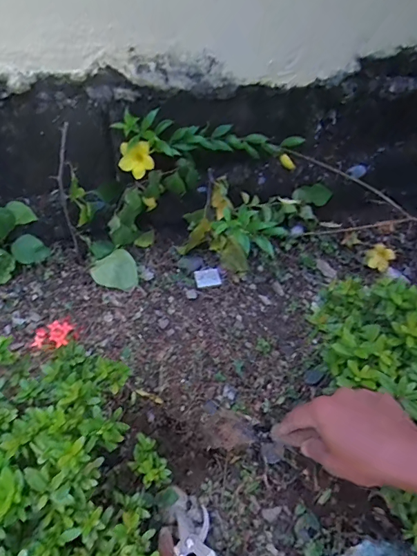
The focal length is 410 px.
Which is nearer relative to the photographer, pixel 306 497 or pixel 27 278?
pixel 306 497

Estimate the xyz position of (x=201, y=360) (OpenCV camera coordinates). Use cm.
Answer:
(-1.1, 13.8, 69.4)

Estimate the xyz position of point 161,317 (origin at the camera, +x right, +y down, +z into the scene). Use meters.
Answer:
(-0.087, 0.073, 0.760)

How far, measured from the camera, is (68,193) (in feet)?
2.415

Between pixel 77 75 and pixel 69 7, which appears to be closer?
pixel 69 7

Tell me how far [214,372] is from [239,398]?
0.058 meters

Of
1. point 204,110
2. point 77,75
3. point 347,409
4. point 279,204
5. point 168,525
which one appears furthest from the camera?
point 279,204

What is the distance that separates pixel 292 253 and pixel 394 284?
1.066 feet

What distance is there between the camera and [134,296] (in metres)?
0.775

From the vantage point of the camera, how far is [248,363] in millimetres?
702

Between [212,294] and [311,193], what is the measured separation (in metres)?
0.288

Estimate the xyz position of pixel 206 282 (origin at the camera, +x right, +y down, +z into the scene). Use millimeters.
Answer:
(-3, 9, 807)

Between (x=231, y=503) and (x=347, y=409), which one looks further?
(x=231, y=503)

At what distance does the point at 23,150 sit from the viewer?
72.4 cm

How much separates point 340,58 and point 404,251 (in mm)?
414

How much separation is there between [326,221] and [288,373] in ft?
1.293

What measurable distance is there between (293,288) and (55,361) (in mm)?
484

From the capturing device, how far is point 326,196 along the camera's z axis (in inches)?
34.48

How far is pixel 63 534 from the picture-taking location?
392 mm

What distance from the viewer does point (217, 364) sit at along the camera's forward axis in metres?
0.693

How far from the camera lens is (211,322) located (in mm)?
747

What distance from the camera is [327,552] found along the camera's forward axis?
50.9 centimetres

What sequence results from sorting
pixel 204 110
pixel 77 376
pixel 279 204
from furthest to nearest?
pixel 279 204, pixel 204 110, pixel 77 376
